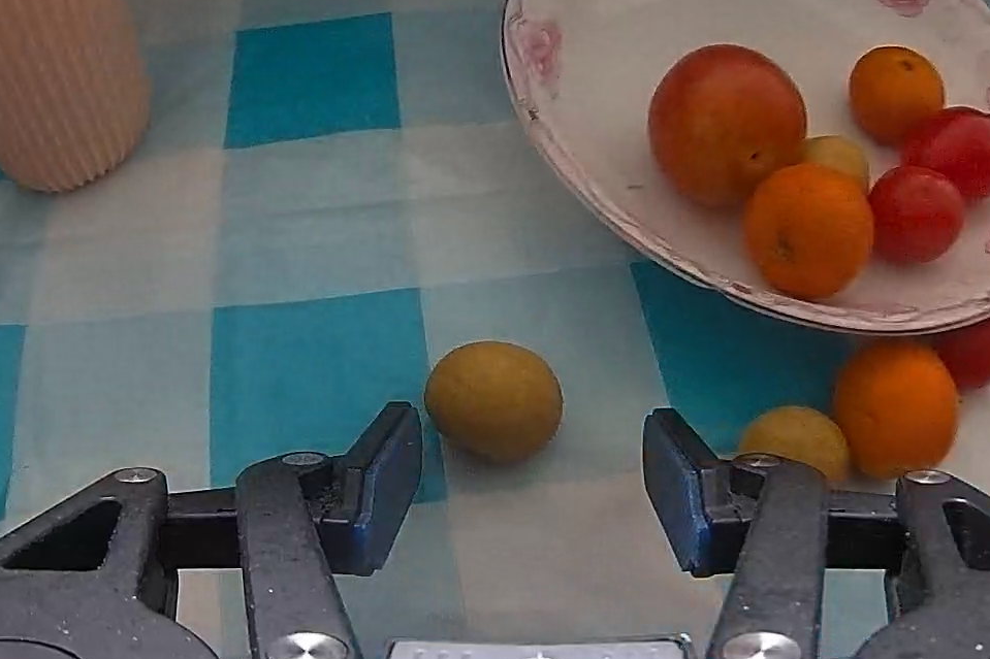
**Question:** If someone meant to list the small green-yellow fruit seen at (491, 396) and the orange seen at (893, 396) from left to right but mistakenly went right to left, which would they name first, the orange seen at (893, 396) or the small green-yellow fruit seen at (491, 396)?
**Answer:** The orange.

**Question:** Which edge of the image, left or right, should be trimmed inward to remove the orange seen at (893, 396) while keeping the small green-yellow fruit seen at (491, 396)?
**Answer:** Right.

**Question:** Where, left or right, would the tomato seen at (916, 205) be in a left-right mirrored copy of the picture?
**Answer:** Left.

